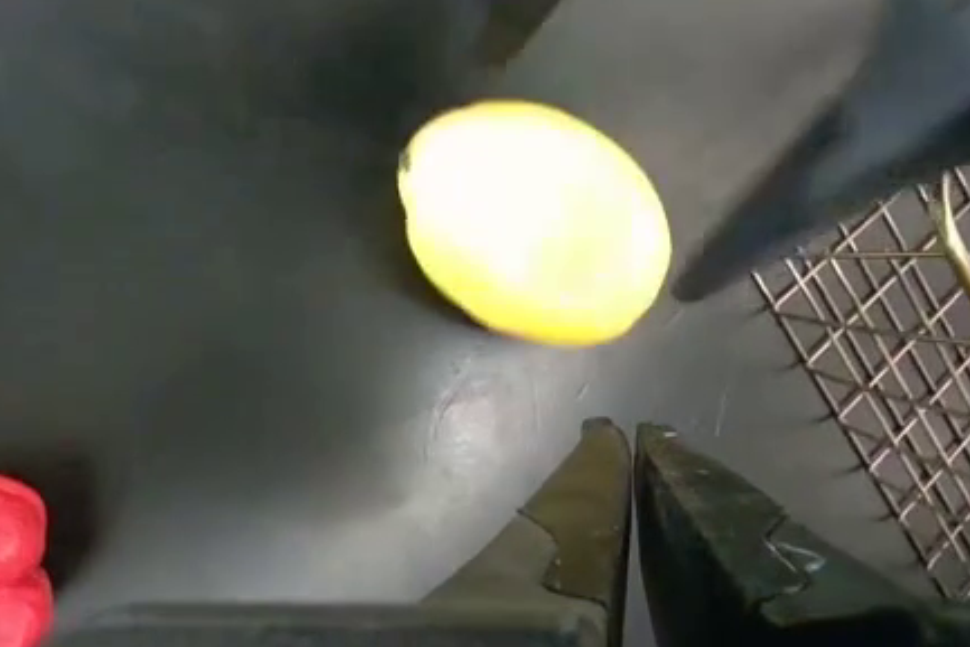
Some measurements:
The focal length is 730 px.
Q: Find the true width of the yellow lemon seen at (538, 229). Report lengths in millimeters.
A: 80 mm
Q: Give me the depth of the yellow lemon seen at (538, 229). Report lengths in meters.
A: 0.196 m
